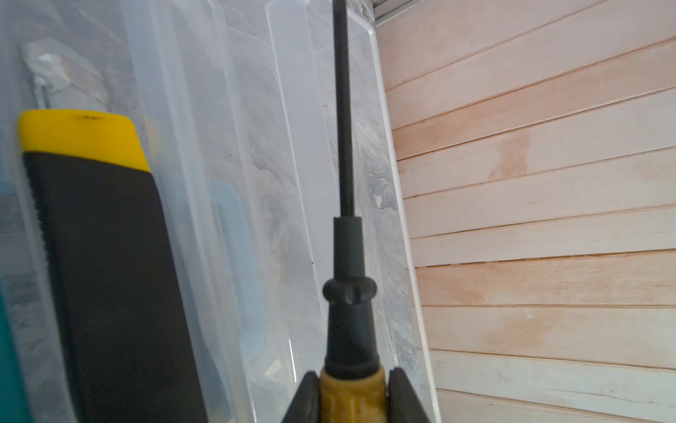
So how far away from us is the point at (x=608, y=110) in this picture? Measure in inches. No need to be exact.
approximately 15 inches
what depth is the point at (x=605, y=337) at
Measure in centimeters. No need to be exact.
approximately 40 centimeters
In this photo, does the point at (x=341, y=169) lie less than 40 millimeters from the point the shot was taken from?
no
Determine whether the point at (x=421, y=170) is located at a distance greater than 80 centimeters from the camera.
no
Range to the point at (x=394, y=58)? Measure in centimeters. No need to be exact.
approximately 56 centimeters
